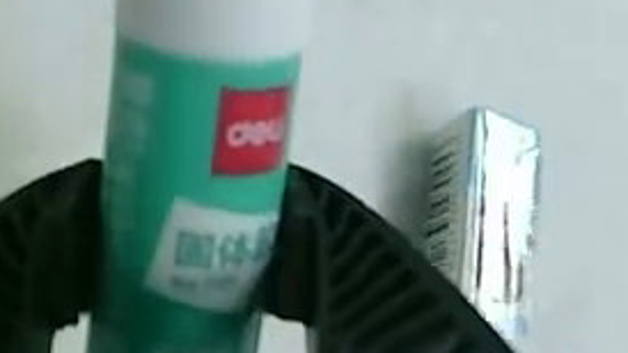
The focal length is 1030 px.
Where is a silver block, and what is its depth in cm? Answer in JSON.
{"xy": [484, 212], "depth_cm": 18.4}
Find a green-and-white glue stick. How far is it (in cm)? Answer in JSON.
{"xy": [198, 184], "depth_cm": 11.5}
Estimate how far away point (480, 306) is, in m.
0.175
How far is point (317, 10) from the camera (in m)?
0.204
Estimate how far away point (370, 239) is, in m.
0.116
